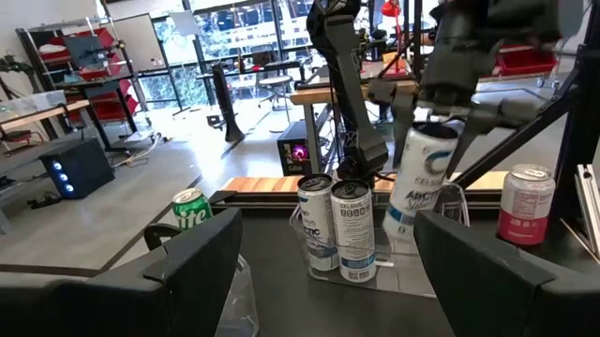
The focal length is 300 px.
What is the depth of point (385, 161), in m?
0.586
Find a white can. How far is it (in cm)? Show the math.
Location: (418, 178)
Opposite edges: (398, 174), (440, 189)
Size in the image = √((440 − 398)² + (189 − 174)²) = 45 px
True size ≈ 5.3 cm
Depth = focal length × true size / size in the image = 300 × 5.3 / 45 = 35.3 cm
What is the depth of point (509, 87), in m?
4.097
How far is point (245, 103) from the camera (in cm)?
496.5
